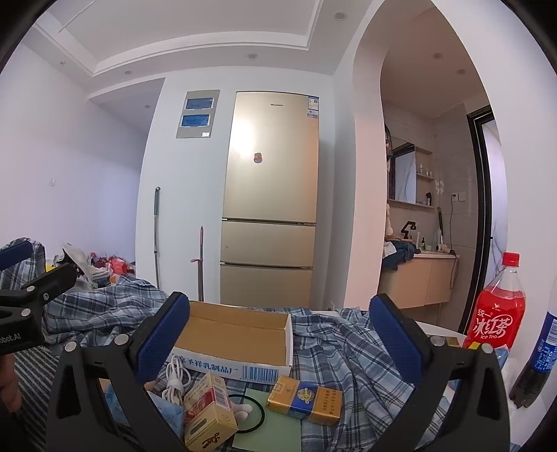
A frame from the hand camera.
<question>depth of the point at (395, 85) relative to the point at (364, 328), how much more
(in inches) Reply in plain English.</question>
<answer>It's 40.3 in farther away.</answer>
<question>I'd like the distance from the camera to the point at (179, 403). (in inches) Reply in plain English.</question>
<answer>6.4 in, roughly.</answer>
<question>Distance from the point at (395, 85) to the point at (355, 181) in inches? Reply in plain English.</question>
<answer>47.7 in or so.</answer>
<question>need distance the point at (277, 305) to the point at (97, 185)
(in inches) Reply in plain English.</question>
<answer>Roughly 115.9 in.</answer>
<question>How far are the point at (179, 403) and the point at (330, 340) from each other in inches? Reply in plain English.</question>
<answer>My estimate is 11.6 in.</answer>
<question>is the point at (97, 185) more distant from the lens than the point at (277, 305)</question>
<answer>yep</answer>
